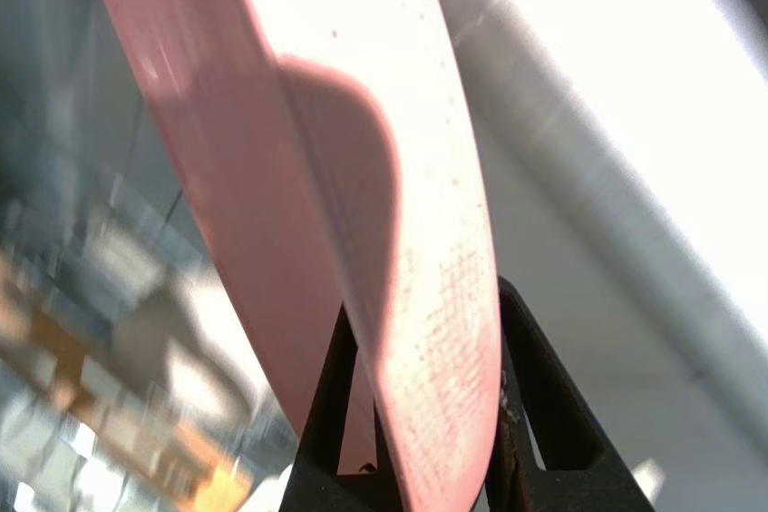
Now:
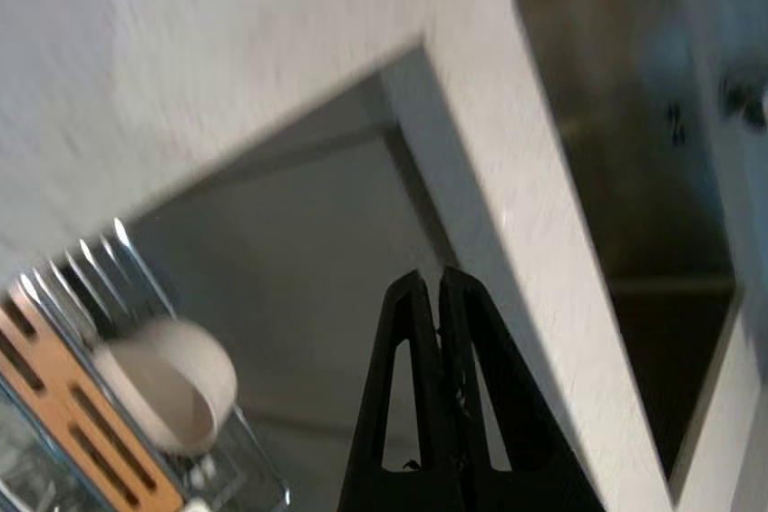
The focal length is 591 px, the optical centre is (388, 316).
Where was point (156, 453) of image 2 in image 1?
[208, 435]
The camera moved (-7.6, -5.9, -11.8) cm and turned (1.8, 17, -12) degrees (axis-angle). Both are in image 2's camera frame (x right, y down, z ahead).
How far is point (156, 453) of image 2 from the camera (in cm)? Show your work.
In image 1: (208, 435)
Lens distortion: small
With the camera's turn undone = (208, 435) rotated by (-1.8, -17, 12) degrees = (-39, 408)
Shift in x = -39 - 156 = -195 px
Pixels from centre = -39 - 388 = -427 px
Depth = (focal length · move right - pixels from centre · move ahead) / shift = (591 · (-7.6) - (-427) · (-11.8)) / (-195) = (-4491.6 - 5038.6) / (-195) = -9530.2 / (-195) = 48.9 cm
